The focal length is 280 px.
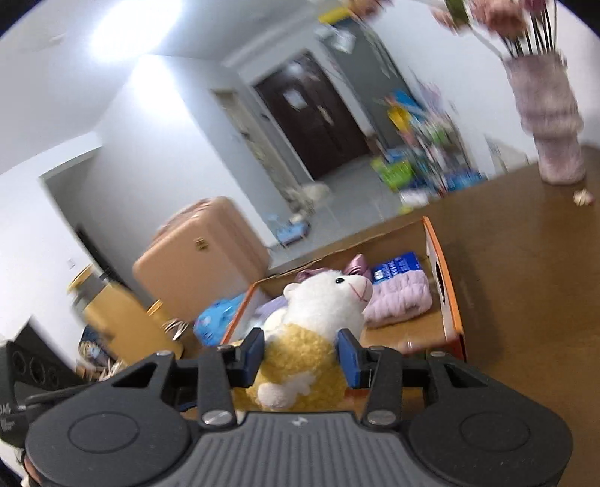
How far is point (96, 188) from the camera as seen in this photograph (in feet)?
9.742

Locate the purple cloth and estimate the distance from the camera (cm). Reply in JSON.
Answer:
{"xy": [399, 299], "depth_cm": 31.8}

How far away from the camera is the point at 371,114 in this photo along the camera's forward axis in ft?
8.002

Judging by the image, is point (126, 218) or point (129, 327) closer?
point (129, 327)

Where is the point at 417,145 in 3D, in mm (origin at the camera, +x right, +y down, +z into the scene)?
(1001, -1088, 2088)

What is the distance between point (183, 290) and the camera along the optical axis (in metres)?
0.625

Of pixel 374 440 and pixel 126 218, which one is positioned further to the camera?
pixel 126 218

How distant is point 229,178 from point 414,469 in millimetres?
2875

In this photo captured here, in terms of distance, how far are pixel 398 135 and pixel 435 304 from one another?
2733 millimetres

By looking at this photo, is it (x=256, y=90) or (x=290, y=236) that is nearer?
(x=290, y=236)

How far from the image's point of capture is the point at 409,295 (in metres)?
0.313

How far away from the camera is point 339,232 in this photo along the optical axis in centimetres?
258.3

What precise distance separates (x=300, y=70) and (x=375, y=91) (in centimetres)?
206.8

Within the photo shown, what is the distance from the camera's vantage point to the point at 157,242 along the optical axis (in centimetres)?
58.6

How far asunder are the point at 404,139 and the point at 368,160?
5.813ft

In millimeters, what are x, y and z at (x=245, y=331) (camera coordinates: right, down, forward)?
(-91, 98, 440)

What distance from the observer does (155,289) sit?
2.105 feet

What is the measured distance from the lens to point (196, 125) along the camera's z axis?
2.352 metres
